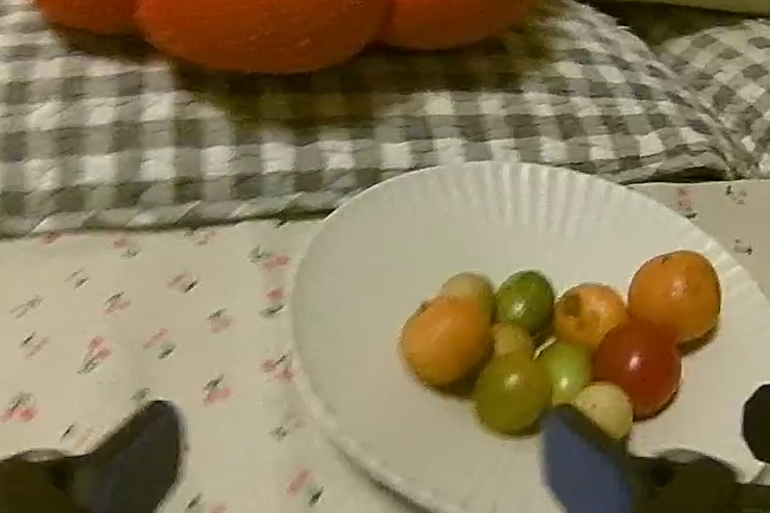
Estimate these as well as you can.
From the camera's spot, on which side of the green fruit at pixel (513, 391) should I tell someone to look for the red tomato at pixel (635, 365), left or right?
right

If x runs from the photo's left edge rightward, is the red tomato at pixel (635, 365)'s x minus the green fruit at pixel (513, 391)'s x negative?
no

